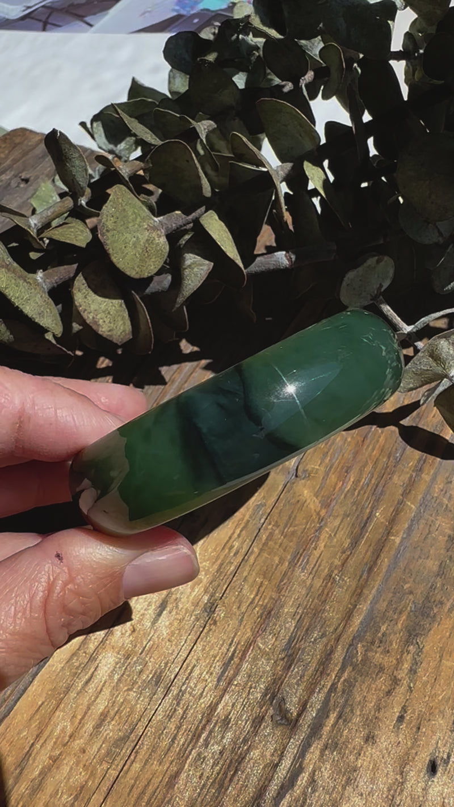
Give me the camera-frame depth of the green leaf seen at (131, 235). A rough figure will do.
around 0.24 metres
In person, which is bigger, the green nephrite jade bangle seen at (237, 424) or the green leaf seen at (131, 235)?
the green nephrite jade bangle
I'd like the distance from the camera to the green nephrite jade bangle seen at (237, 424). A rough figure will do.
around 0.19 metres
